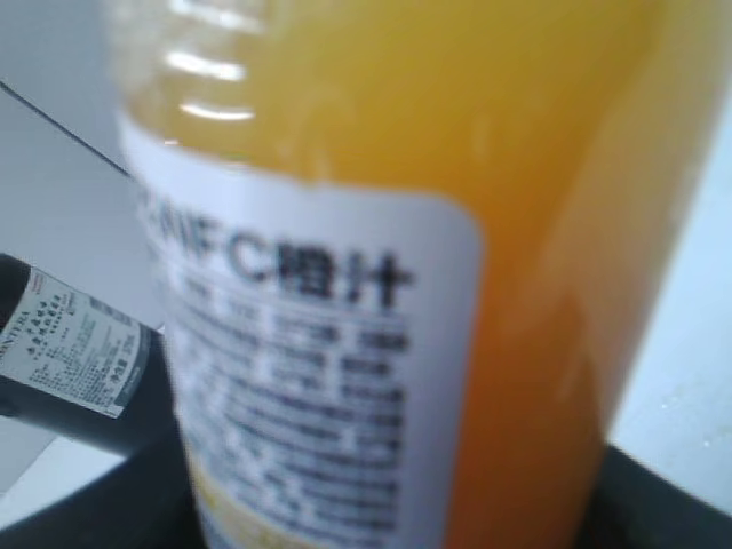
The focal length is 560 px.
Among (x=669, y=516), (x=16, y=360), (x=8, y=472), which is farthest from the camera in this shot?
(x=8, y=472)

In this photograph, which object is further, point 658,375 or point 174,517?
point 658,375

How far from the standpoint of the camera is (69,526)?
2.56 inches

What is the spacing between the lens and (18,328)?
219 mm

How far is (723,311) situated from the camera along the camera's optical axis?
179 mm

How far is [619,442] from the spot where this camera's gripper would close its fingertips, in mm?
99

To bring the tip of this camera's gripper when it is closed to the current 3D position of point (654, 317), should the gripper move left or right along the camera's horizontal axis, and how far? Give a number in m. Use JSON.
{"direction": "right", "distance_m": 0.095}

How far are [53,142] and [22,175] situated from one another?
29 mm

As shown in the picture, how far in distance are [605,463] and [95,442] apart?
236 millimetres

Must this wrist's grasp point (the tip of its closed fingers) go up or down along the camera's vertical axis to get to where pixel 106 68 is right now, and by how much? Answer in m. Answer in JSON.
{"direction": "up", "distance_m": 0.145}

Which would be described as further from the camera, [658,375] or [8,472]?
[8,472]

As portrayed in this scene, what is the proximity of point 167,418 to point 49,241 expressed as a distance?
0.19 meters

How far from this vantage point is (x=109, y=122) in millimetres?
359

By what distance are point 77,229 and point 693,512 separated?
0.40 meters

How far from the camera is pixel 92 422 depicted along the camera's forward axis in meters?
0.24

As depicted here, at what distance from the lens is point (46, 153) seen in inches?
13.97

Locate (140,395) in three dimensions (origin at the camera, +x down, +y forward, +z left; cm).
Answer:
(6.2, 25.2, 10.1)

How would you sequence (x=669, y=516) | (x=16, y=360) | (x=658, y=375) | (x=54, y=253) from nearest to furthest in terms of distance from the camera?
(x=669, y=516), (x=658, y=375), (x=16, y=360), (x=54, y=253)

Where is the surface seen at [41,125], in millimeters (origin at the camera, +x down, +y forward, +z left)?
(-80, 346, 198)

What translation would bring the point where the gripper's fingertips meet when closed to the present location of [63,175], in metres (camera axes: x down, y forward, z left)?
(-0.083, 0.244, 0.197)

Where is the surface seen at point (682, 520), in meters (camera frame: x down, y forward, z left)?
(0.031, 0.065, -0.036)

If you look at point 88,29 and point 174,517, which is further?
point 88,29

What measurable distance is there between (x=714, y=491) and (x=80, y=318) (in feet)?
0.77

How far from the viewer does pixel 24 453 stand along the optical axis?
0.44m

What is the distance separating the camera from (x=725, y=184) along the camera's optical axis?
0.20 m

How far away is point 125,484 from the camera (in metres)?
0.07

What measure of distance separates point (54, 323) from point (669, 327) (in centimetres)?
23.0
